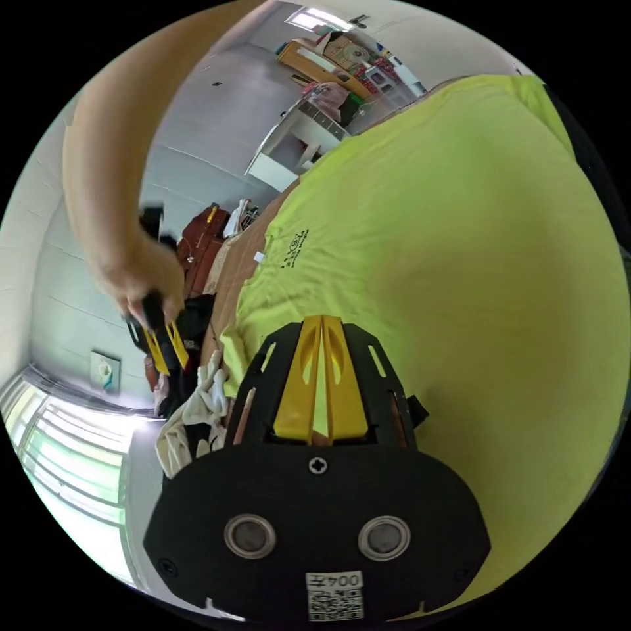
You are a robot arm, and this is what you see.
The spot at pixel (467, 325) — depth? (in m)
0.103 metres

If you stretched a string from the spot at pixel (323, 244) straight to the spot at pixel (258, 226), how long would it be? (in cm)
74.5 centimetres

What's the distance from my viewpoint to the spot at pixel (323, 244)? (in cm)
30.9 centimetres

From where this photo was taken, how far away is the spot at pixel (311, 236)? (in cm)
35.2 centimetres

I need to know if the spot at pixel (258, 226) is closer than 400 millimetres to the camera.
No

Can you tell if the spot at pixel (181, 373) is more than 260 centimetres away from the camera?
No

